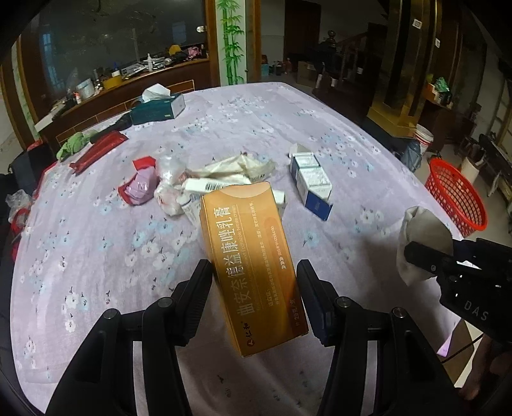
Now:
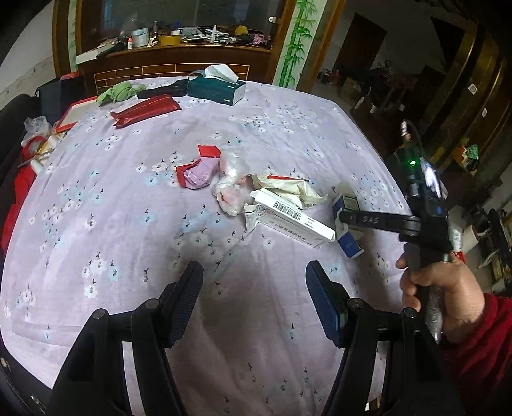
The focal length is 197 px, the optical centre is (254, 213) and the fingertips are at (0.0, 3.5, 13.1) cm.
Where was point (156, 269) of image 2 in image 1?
[116, 289]
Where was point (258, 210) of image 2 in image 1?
[194, 200]
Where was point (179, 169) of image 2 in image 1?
[120, 189]
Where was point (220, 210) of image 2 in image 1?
[165, 215]
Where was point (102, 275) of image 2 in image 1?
[77, 308]
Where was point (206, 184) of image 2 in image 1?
[150, 195]
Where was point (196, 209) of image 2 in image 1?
[144, 221]
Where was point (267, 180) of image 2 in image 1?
[203, 168]
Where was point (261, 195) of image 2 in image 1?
[190, 183]
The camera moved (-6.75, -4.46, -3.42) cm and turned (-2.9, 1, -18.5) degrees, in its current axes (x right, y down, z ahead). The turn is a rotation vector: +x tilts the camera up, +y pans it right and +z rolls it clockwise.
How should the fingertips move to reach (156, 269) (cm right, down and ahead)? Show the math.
Same point in image 1: (116, 289)
Lens distortion: too large to triangulate
Estimated depth ≈ 21.4 cm
Right of the camera ≈ -12.1 cm
Down from the camera ≈ 6.9 cm
Offset = (right, down, depth) - fingertips = (-12.1, 6.9, 21.4) - (0.0, 3.5, 13.1) = (-12.1, 3.4, 8.3) cm
Between the fingers? no
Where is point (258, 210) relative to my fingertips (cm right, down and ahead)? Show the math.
Same point in image 1: (194, 200)
Lens distortion: small
With the camera's turn undone = (194, 200) rotated by (2.9, -1, 18.5) degrees = (199, 171)
Parallax in x = 199 - 258 = -59 px
Pixels from centre = 199 - 254 = -55 px
Depth = (focal length · move right - pixels from centre · move ahead) / parallax = (197 · (-6.75) - (-55) · (-3.42)) / (-59) = (-1329.75 - 188.1) / (-59) = -1517.85 / (-59) = 25.7 cm
Right of the camera = (x - centre x) · depth / focal length = (258 - 254) · 25.7 / 197 = 0.5 cm
Down from the camera = (y - centre y) · depth / focal length = (210 - 213) · 25.7 / 197 = -0.4 cm
Offset = (right, down, depth) - fingertips = (0.5, -0.4, 25.7) - (0.0, 3.5, 13.1) = (0.5, -3.9, 12.6) cm
Between the fingers? no
